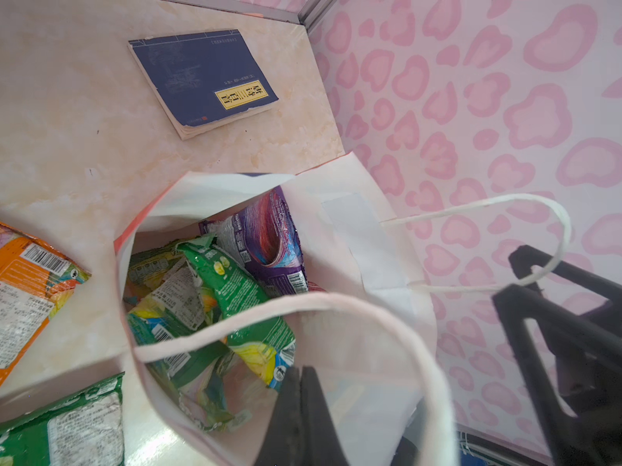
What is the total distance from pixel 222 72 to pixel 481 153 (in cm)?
46.3

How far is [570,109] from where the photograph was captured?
39.5 cm

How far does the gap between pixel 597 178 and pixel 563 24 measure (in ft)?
0.68

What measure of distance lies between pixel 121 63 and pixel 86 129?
100 mm

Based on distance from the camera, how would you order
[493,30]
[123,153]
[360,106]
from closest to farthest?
[123,153] → [493,30] → [360,106]

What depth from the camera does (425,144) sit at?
0.54 meters

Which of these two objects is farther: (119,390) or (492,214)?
(492,214)

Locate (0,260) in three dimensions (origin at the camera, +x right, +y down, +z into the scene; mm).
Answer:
(-278, 23, 219)

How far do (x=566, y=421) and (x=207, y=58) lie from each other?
1.683ft

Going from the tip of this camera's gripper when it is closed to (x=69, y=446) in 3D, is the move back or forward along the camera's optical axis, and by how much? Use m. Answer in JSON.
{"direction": "forward", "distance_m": 0.138}

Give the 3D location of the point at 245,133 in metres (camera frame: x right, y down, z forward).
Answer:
(-0.112, -0.156, 0.434)

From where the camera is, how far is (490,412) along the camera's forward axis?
63.2cm

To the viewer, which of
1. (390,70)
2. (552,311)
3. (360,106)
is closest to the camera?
(552,311)

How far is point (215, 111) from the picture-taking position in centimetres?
38.2

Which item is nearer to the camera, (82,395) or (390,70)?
(82,395)

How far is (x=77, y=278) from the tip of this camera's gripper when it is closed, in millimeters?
289

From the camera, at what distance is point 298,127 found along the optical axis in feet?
1.69

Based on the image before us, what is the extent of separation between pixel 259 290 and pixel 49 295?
0.20m

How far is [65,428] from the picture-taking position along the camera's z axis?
23.4 cm

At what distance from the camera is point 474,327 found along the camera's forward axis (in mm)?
594

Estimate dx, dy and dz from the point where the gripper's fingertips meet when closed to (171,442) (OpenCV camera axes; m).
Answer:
(-0.164, 0.187, 0.215)

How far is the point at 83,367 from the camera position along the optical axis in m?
0.27

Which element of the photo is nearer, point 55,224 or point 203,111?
point 55,224

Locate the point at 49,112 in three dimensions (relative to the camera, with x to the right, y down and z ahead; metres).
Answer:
(-0.291, -0.126, 0.275)

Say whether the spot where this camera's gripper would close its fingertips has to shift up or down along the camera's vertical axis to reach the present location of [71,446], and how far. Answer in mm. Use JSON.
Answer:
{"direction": "down", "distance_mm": 137}

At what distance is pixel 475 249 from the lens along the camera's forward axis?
0.54 m
